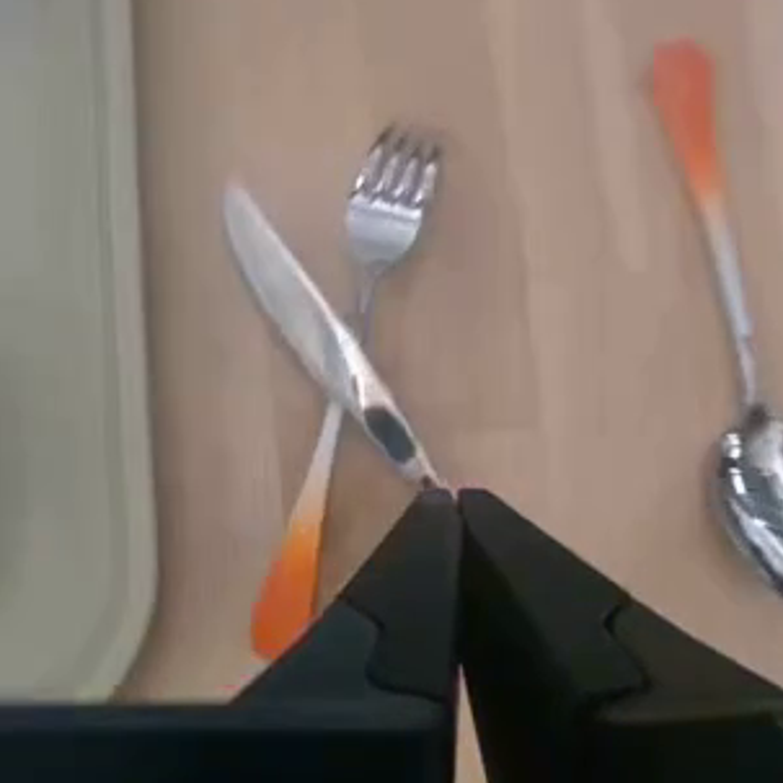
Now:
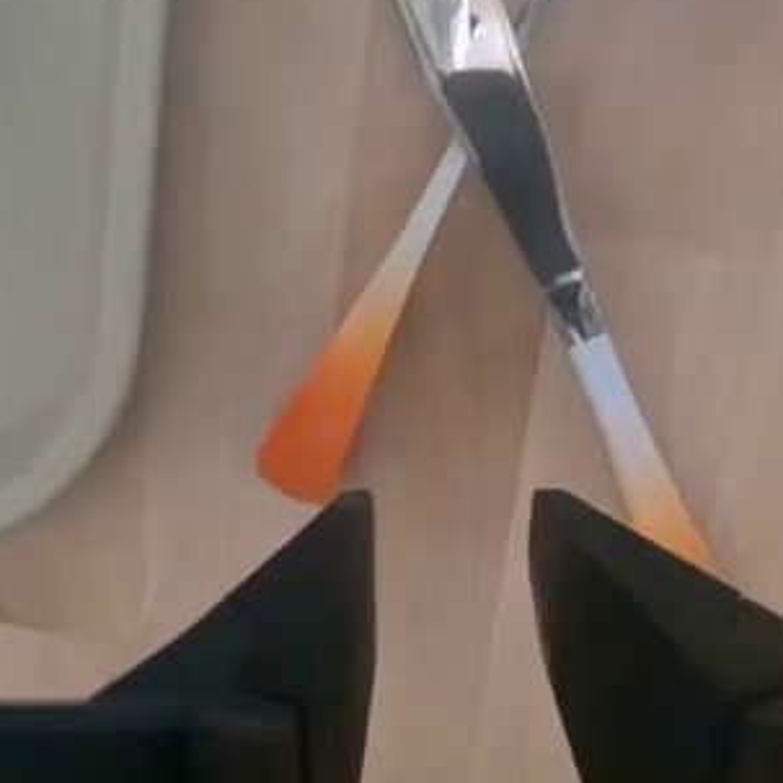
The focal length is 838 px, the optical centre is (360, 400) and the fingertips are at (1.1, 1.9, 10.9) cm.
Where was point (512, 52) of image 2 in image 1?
[364, 359]
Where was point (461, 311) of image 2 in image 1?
[361, 501]
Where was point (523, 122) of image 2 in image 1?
[377, 391]
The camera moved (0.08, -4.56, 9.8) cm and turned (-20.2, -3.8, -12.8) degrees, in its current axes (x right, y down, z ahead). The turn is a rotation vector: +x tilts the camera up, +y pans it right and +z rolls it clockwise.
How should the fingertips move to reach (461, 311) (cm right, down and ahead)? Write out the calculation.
Match in image 1: (361, 501)
Lens distortion: small
Corrected for the turn = (361, 501) rotated by (20.2, 3.8, 12.8) degrees = (428, 208)
Disparity in y = 208 − 311 = -103 px
Pixels from centre = 208 − 400 = -192 px
Depth = (focal length × move down − pixels from centre × move ahead) / disparity = (838 × (-4.56) − (-192) × 9.8) / (-103) = (-3821.28 − (-1881.6)) / (-103) = -1939.68 / (-103) = 18.8 cm
Right of the camera = (x − centre x) × depth / focal length = (461 − 360) × 18.8 / 838 = 2.3 cm
Down from the camera = (y − centre y) × depth / focal length = (311 − 400) × 18.8 / 838 = -2.0 cm
Offset = (right, down, depth) − fingertips = (2.3, -2.0, 18.8) − (1.1, 1.9, 10.9) = (1.2, -3.9, 7.9) cm
Between the fingers? no
